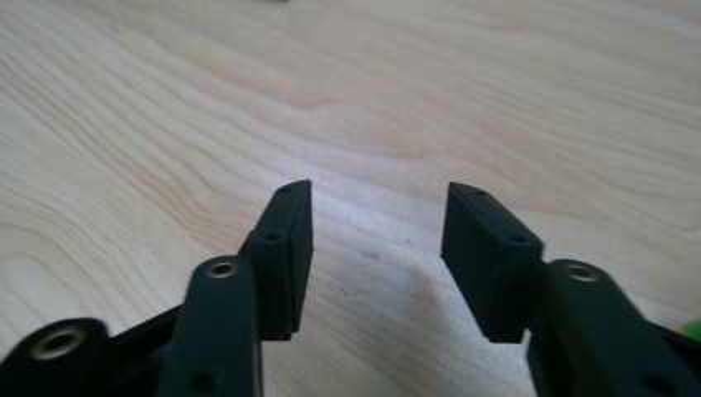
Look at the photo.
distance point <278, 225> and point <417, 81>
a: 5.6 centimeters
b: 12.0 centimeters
b
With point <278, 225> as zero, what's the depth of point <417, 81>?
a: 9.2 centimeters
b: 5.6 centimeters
a
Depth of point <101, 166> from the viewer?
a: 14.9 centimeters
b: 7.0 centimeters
a
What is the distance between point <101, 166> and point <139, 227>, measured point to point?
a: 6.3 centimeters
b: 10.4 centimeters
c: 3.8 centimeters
c
